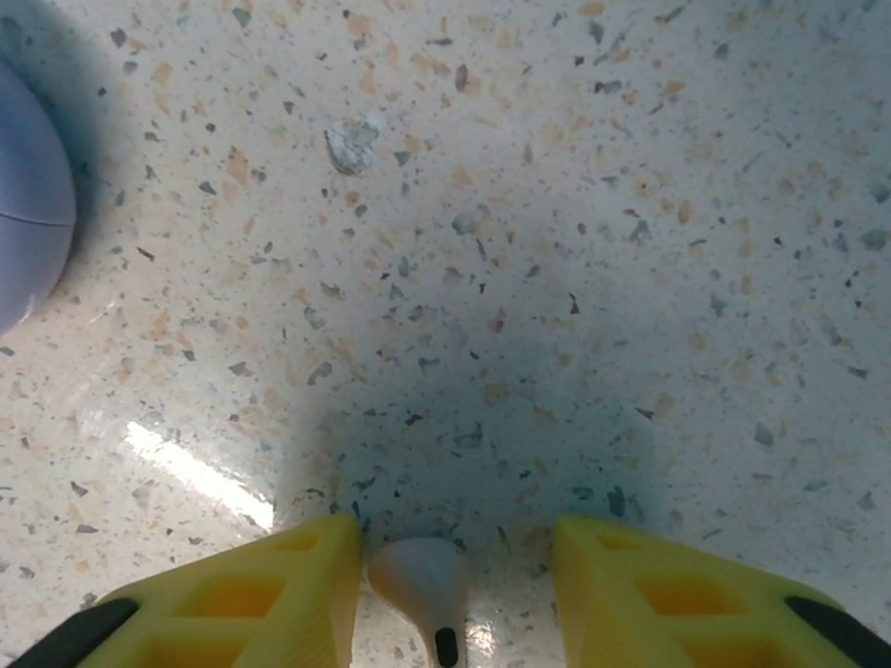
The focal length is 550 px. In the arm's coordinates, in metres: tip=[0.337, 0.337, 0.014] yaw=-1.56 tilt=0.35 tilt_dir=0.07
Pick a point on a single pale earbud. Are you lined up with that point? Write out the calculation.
Single pale earbud: pixel (418, 574)
Spot straight below the gripper: (455, 541)
Gap right in the image ≈ -0.006 m
Gap up in the image ≈ -0.001 m
Image right, in the arm's axes = (cos(yaw), sin(yaw)) = (cos(-1.56), sin(-1.56)) = (0.011, -1.000)
Image up, in the arm's axes = (-sin(yaw), cos(yaw)) = (1.000, 0.011)
Move = gap right × image right + gap up × image up = -0.006 × (0.011, -1.000) + (-0.001) × (1.000, 0.011) = (-0.001, 0.006) m
Goal = tip + move = (0.337, 0.337) + (-0.001, 0.006) = (0.336, 0.343) m
Distance to move = √((-0.001)² + 0.006²) = 0.006 m
Lined up (within 0.02 m)? 0.006 < 0.02, so yes
